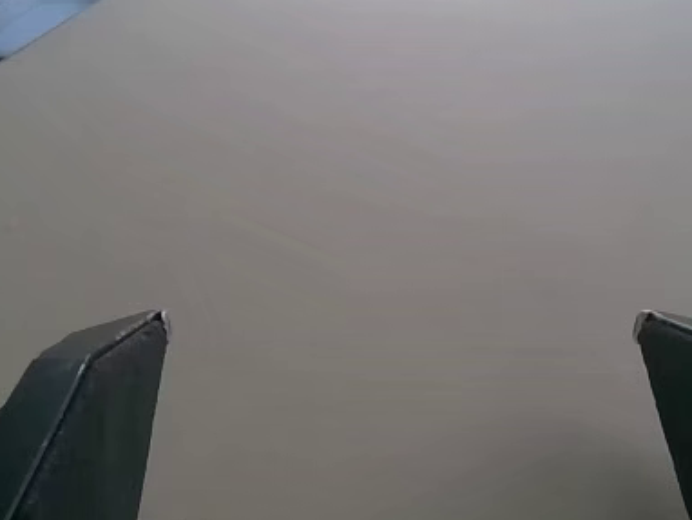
Looking through the camera, the spot at pixel 53,365 is about 0.073 meters away.
The distance from the camera to the spot at pixel 653,352 exceeds that to the spot at pixel 9,430 by 0.027 meters.
Comparing the spot at pixel 17,471 and the spot at pixel 158,432, the smaller distance from the camera belongs to the spot at pixel 17,471.
The range from the camera to the spot at pixel 100,327 is 0.087 meters.
The spot at pixel 29,399 appears at a camera distance of 0.068 meters.
